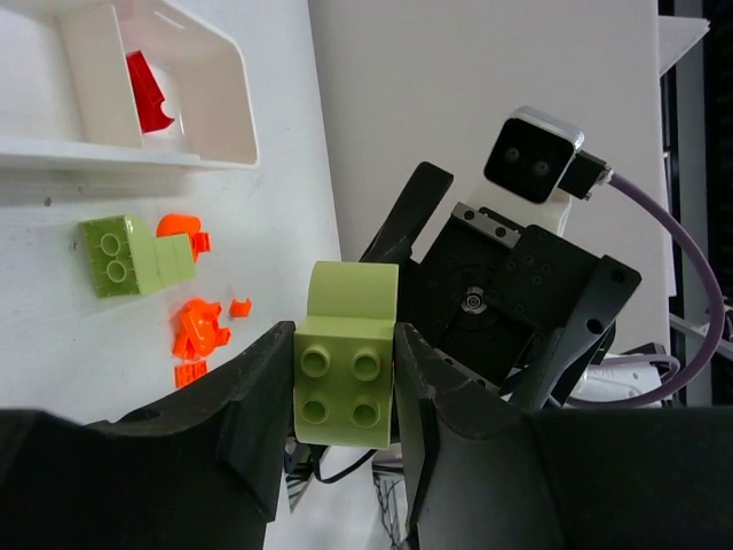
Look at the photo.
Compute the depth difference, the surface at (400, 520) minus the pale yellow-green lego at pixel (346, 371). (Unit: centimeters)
89.9
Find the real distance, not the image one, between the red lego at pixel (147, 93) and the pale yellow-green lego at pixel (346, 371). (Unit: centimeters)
25.5
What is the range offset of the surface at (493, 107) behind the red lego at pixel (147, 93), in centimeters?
45.3
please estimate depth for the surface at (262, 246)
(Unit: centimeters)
49.2
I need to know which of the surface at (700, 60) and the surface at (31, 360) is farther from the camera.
surface at (700, 60)
